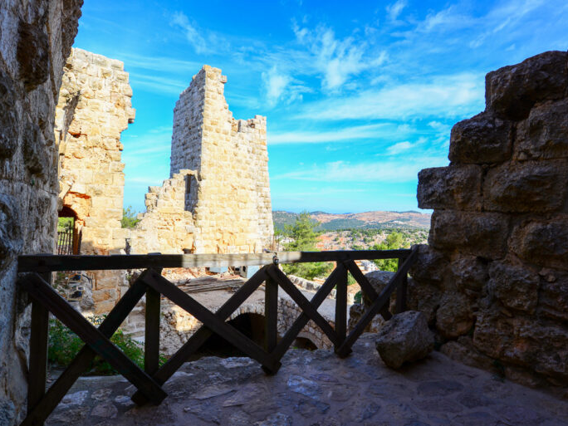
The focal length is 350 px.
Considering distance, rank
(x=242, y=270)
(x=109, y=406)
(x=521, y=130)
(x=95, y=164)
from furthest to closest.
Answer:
(x=242, y=270)
(x=95, y=164)
(x=521, y=130)
(x=109, y=406)

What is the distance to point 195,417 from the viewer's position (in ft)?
6.66

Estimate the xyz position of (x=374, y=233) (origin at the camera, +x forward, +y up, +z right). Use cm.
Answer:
(3911, -233, 1023)

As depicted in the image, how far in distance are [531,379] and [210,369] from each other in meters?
2.28

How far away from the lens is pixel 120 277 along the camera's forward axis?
710 centimetres

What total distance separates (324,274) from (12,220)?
69.7 feet

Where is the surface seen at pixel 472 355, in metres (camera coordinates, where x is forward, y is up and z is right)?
(2.73, -1.13, 1.50)

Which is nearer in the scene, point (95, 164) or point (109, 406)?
point (109, 406)

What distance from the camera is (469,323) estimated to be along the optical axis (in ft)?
9.22

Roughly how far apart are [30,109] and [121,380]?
6.22ft

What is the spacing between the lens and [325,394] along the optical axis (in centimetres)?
232

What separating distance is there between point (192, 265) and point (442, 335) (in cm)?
223

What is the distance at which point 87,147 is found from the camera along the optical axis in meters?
6.97

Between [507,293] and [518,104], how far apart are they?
4.63 ft

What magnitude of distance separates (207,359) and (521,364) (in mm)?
2335

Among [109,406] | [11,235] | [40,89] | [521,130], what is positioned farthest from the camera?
[521,130]

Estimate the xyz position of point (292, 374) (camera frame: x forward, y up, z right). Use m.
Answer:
(2.60, -1.19, 0.07)

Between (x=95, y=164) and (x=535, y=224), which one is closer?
(x=535, y=224)

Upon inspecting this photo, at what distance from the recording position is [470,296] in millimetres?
2815

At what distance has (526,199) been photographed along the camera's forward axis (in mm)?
2462

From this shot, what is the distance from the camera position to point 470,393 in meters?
2.34

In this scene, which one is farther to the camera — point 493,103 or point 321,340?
point 321,340

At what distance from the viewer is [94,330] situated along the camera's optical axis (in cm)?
192
